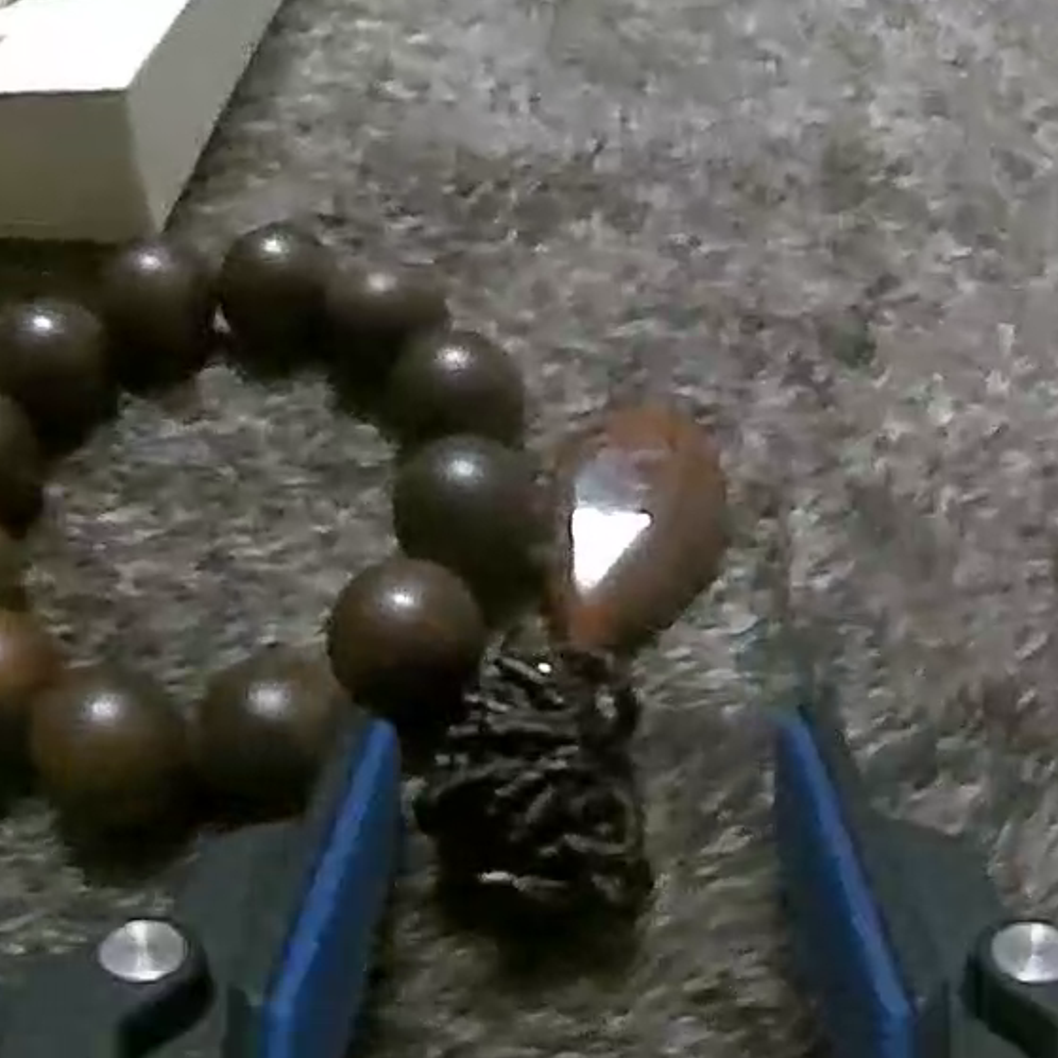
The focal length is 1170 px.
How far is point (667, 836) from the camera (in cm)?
12.9
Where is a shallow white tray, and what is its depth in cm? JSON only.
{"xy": [80, 121], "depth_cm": 17.0}
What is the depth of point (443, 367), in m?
0.16
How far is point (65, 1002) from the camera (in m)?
0.06
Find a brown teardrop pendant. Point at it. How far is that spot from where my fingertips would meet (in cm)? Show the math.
Where the fingertips would meet: at (590, 749), depth: about 12.9 cm
Brown teardrop pendant: at (635, 546), depth: about 15.0 cm
Ahead = object depth - fingertip depth = 15.0 - 12.9 = 2.1 cm
Right of the fingertips: about 0.6 cm
Down from the fingertips: about -2.1 cm
Straight-line distance = sqrt(ahead^2 + right^2 + down^2) = sqrt(2.1^2 + 0.6^2 + (-2.1)^2) = 3.0 cm
